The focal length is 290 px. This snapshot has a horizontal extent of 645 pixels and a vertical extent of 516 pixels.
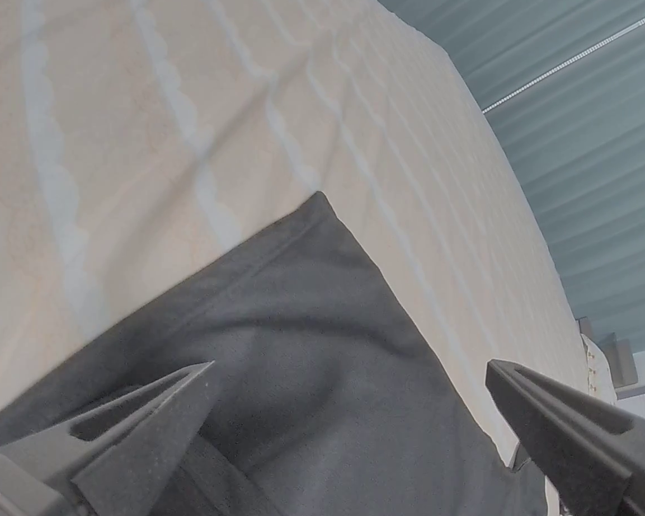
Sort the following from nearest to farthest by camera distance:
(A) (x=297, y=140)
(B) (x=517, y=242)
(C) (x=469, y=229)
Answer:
(A) (x=297, y=140) < (C) (x=469, y=229) < (B) (x=517, y=242)

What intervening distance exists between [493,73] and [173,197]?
5.109ft

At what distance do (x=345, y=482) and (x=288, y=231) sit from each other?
0.490 feet

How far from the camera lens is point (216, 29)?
7.27 inches

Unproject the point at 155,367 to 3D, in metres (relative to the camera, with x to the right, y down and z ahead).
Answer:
(-0.068, 0.045, 0.107)

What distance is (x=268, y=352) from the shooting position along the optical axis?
141 mm

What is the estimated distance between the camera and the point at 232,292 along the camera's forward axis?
139 mm

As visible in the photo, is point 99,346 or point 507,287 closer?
point 99,346

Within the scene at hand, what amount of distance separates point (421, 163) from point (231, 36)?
0.27 metres

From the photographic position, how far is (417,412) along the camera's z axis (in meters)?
0.20

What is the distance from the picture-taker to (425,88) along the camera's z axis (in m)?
0.50

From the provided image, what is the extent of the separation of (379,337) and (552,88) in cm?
151.4

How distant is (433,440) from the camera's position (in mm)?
198

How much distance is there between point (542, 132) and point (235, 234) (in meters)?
1.53

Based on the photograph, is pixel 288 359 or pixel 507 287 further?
pixel 507 287

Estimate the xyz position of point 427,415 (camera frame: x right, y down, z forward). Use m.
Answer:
(0.077, 0.123, 0.201)

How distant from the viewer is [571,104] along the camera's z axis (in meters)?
0.93

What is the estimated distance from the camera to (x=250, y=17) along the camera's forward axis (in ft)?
0.71

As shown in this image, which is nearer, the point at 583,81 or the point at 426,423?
the point at 426,423

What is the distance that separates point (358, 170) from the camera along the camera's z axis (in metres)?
0.25

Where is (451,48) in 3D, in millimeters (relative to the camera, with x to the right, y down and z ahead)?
(638, -1045, 1145)

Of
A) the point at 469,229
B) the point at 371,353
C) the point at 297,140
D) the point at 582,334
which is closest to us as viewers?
the point at 371,353

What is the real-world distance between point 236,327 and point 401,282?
15.0 cm
